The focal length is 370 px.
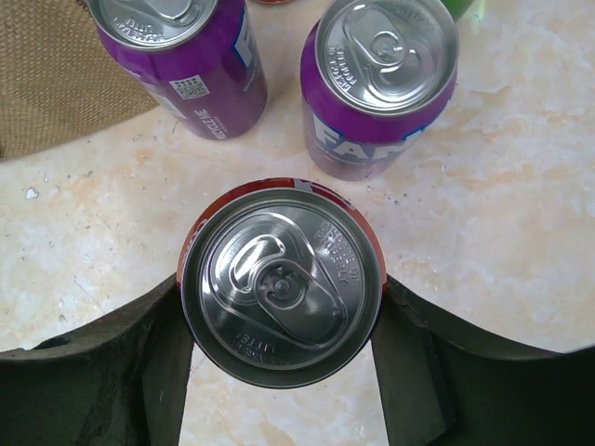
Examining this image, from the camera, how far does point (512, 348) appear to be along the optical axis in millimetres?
72

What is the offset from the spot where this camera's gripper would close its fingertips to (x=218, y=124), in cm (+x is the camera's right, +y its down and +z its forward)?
(-4.3, -8.0, 6.6)

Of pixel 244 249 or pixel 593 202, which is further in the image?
pixel 593 202

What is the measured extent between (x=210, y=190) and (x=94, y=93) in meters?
0.090

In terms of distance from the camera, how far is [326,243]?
0.102 metres

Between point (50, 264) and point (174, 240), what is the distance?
0.294ft

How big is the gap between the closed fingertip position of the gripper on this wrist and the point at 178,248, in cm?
12.7

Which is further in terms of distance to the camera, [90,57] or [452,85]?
[90,57]

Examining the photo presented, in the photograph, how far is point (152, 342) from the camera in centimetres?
8.6

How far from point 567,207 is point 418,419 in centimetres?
22.5

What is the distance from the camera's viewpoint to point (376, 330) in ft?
0.415

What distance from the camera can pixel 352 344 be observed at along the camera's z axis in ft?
0.336

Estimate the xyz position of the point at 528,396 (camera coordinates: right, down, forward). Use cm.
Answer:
(3.3, 2.4, 5.1)

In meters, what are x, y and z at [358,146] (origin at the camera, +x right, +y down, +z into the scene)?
(0.026, -0.035, 0.158)

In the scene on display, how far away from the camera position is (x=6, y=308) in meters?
0.251

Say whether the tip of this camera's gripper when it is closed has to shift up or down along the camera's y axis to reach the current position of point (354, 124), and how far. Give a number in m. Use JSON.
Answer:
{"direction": "up", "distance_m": 0.060}

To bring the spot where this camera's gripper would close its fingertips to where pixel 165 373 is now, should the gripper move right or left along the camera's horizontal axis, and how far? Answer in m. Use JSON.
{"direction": "left", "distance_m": 0.031}

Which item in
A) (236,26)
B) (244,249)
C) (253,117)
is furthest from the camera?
(253,117)

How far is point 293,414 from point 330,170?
162 mm

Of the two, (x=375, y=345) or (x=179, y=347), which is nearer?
(x=179, y=347)

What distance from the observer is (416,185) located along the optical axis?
24.6cm

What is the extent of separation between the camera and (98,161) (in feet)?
0.836

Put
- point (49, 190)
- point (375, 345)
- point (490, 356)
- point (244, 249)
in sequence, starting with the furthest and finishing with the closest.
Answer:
point (49, 190)
point (375, 345)
point (244, 249)
point (490, 356)

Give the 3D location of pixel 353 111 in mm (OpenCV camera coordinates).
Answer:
(22, -44, 139)

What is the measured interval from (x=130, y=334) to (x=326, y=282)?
5.1 cm

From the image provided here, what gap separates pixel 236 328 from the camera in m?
0.102
